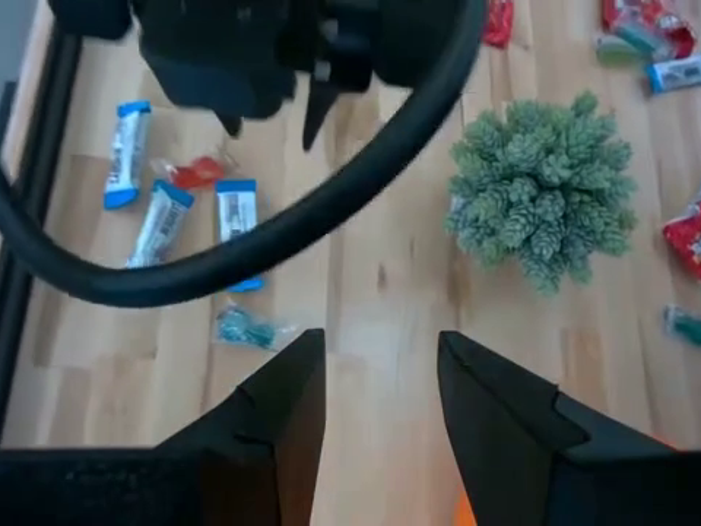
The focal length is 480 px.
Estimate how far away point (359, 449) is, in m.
0.377
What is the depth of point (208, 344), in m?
0.374
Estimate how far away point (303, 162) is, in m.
0.428
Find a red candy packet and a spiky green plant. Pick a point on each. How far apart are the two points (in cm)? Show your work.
Red candy packet: pixel (692, 231), depth: about 46.0 cm
Spiky green plant: pixel (544, 189), depth: about 33.7 cm
Gap in the image plane: about 20.2 cm
Depth gap = 46.0 - 33.7 = 12.3 cm
Distance = sqrt(gap in the image plane^2 + depth gap^2) = sqrt(20.2^2 + 12.3^2) = 23.7 cm
